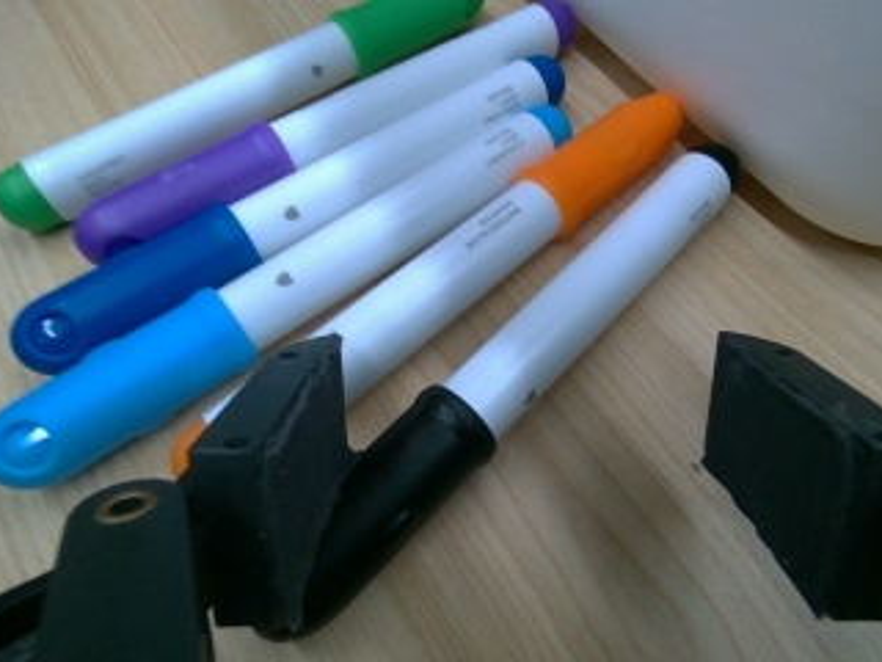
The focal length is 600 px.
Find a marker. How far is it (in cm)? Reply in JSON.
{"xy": [210, 249], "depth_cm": 12.0}
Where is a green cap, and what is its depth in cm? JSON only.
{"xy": [23, 208], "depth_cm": 12.9}
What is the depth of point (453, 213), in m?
0.128
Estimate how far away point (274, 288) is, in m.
0.115
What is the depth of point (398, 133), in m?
0.136
